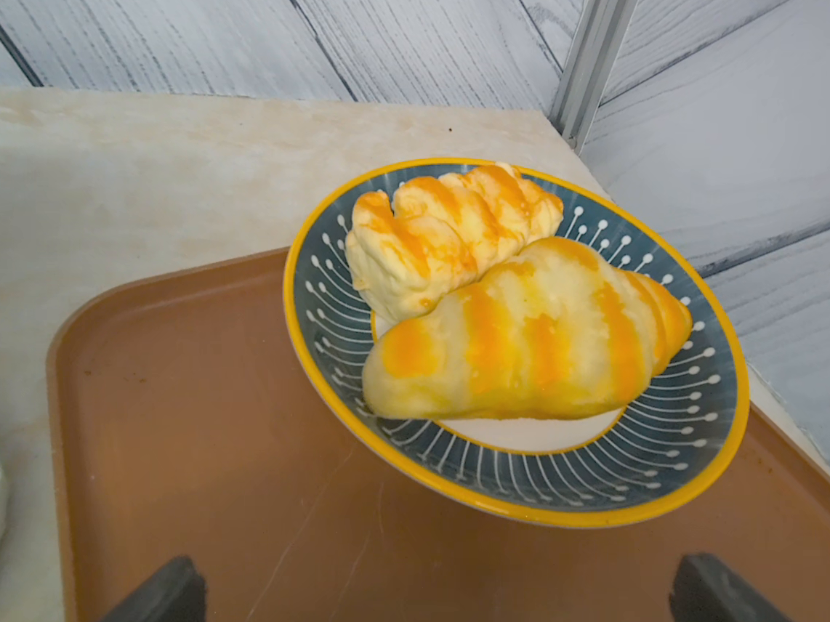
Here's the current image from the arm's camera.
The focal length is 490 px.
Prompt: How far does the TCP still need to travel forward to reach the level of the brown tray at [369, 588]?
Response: Roughly 0.037 m.

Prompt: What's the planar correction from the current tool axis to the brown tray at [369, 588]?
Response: Move 0.025 m to the left and 0.063 m down.

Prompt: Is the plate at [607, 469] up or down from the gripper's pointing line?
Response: In gripper coordinates, the vertical direction toward the plate at [607, 469] is down.

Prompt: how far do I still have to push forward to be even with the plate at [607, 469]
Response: It's 0.075 m.

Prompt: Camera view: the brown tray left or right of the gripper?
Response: I'm going with left.

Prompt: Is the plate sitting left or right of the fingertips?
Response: Looks like right.

